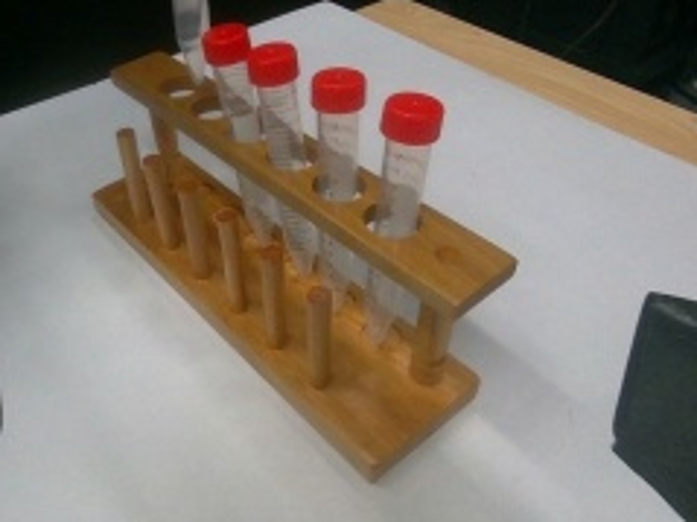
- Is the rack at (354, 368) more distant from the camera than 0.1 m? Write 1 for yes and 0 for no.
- 1
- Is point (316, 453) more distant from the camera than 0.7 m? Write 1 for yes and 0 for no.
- 0
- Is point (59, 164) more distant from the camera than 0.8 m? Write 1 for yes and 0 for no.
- 0
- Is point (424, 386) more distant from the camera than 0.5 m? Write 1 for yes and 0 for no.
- 0
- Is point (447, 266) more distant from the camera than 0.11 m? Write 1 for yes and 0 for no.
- 1
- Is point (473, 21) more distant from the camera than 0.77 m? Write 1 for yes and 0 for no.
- 1
